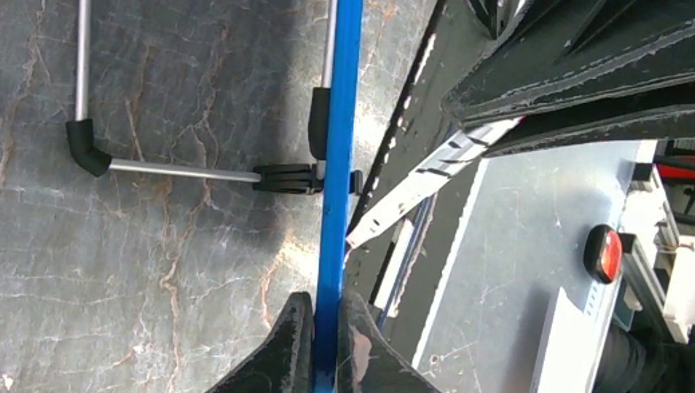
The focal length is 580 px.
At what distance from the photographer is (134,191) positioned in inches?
10.57

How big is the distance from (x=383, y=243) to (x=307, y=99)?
125mm

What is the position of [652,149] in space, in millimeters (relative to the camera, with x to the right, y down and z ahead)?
(463, -71, 894)

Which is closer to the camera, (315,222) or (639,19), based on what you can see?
(639,19)

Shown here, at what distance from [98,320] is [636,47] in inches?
9.28

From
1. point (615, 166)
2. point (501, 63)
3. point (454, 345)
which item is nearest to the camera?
point (501, 63)

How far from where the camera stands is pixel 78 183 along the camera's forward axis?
0.248m

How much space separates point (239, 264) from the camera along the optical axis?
0.318 meters

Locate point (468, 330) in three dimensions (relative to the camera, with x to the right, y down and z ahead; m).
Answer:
(0.107, 0.121, 0.513)

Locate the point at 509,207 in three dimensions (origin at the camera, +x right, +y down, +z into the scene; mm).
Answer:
(154, 12, 556)

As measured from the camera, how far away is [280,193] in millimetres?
331

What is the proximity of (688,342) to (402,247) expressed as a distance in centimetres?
86.2

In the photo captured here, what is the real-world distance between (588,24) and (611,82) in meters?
0.019

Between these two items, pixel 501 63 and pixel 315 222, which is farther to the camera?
pixel 315 222

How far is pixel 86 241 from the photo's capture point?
252 millimetres

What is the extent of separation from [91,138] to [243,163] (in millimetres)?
85

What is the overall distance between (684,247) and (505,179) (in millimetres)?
627

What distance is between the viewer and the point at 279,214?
1.110 ft

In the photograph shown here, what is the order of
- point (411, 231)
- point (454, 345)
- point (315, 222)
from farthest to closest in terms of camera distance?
point (454, 345) → point (411, 231) → point (315, 222)

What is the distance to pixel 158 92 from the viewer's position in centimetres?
27.4

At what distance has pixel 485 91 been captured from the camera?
0.176 metres

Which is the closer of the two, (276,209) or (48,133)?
(48,133)

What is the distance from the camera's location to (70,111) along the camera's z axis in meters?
0.244
